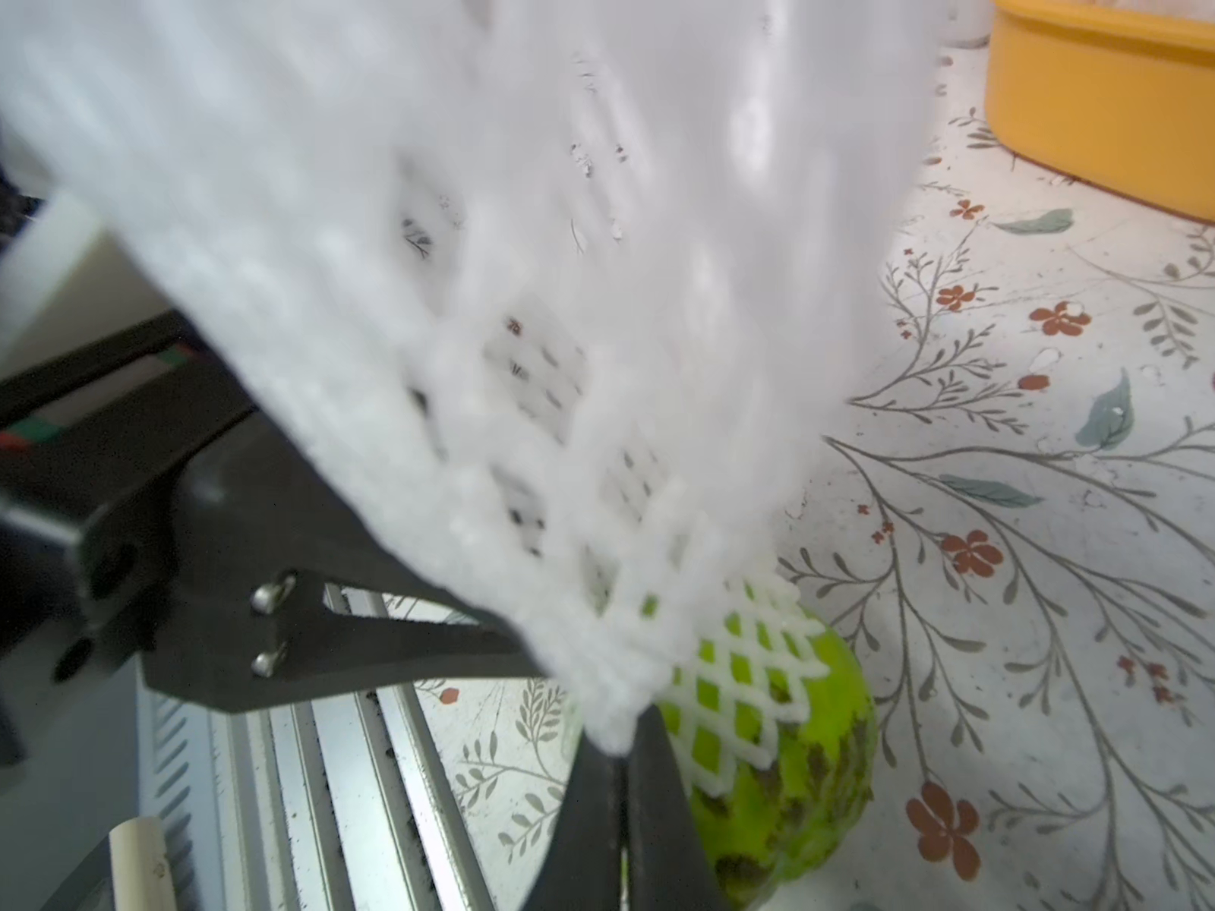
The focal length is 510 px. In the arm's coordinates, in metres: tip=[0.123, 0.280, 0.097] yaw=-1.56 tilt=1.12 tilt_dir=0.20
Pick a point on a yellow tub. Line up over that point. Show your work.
Yellow tub: pixel (1200, 118)
Where the gripper would land: (727, 778)
Gap right in the picture ≈ 0.186 m
Gap up in the picture ≈ 0.165 m
Picture right, in the arm's axes = (cos(yaw), sin(yaw)) = (cos(-1.56), sin(-1.56)) = (0.011, -1.000)
Picture up, in the arm's axes = (-sin(yaw), cos(yaw)) = (1.000, 0.011)
Move = gap right · picture right + gap up · picture up = 0.186 · (0.011, -1.000) + 0.165 · (1.000, 0.011) = (0.167, -0.184) m
Target = tip + move = (0.123, 0.280) + (0.167, -0.184) = (0.290, 0.096) m
Length of the move = √(0.167² + (-0.184)²) = 0.248 m
Lined up to begin with (within 0.02 m)? 0.248 ≥ 0.02, so no
